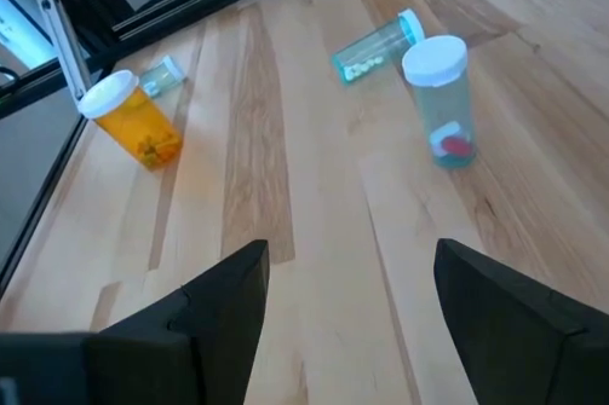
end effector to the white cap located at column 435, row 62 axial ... 7.7 cm
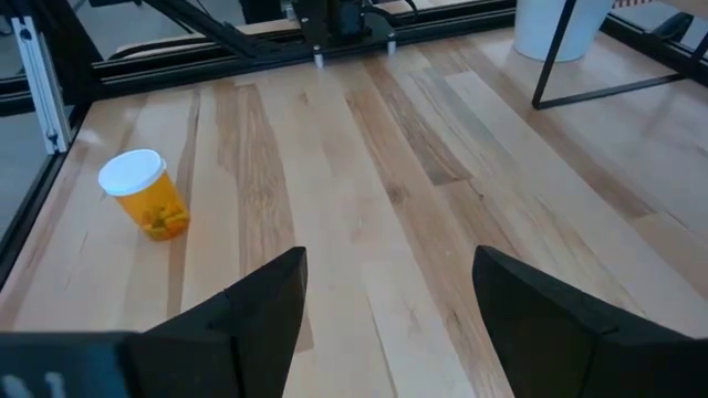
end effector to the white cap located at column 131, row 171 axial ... 16.3 cm
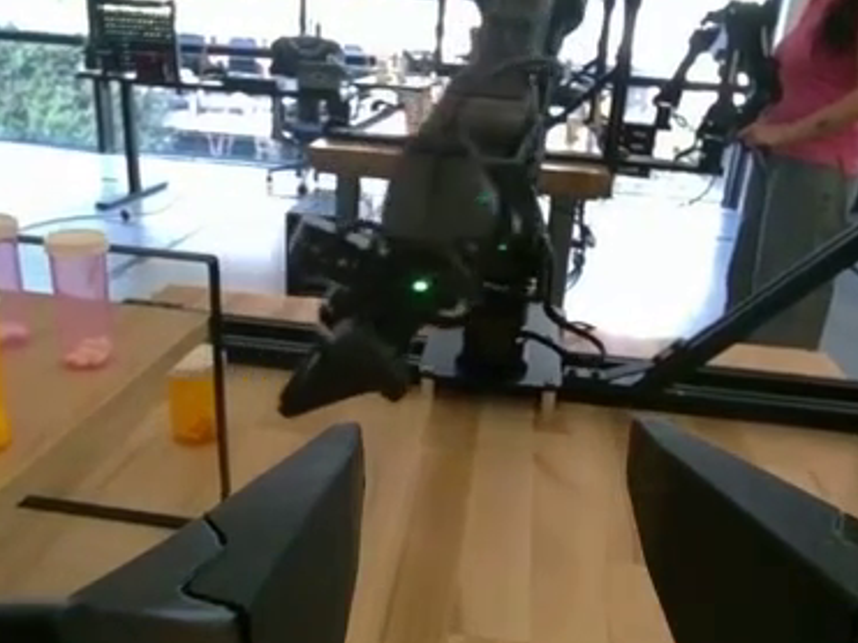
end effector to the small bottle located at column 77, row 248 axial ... 22.0 cm
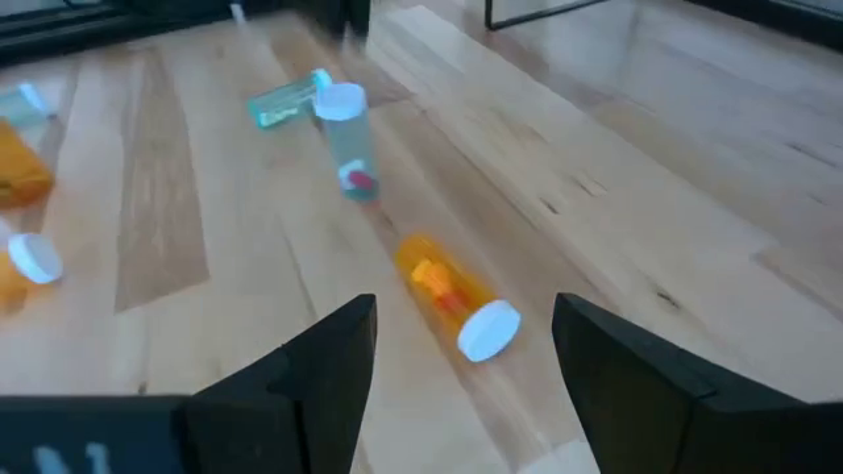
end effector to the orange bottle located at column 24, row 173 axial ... 17.2 cm
